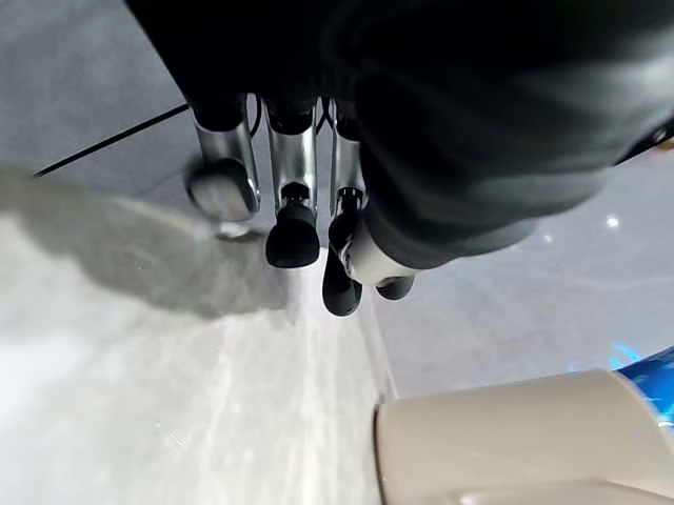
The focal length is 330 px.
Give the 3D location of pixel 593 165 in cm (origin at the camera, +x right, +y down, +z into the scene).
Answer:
(3.8, -1.6, 5.0)

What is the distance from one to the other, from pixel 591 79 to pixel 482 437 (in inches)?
7.68

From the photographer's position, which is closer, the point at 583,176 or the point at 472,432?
the point at 583,176

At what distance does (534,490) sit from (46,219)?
21.1cm

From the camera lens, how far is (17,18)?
0.395m

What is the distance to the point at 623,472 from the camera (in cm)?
14.6

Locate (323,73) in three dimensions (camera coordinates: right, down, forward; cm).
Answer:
(-0.4, -3.7, 6.1)

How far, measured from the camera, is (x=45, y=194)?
76mm

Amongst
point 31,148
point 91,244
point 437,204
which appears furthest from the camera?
point 31,148

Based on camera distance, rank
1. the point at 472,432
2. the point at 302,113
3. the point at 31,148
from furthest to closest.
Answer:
the point at 31,148 > the point at 472,432 > the point at 302,113

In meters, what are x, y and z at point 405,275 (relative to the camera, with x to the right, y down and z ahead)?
(0.020, 0.001, 0.105)

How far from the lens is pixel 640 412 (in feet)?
0.532

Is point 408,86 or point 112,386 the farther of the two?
point 112,386

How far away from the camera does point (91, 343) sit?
8.0 centimetres

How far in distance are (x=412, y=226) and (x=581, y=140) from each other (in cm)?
3.2

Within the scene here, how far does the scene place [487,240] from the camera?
0.069m

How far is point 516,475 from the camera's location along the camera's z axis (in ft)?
0.565

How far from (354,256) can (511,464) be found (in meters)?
0.156

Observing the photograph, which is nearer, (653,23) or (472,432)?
(653,23)

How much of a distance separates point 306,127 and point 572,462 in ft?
0.659

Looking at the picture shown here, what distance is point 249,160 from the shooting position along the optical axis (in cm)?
12.7

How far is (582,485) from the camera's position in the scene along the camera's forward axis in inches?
6.03
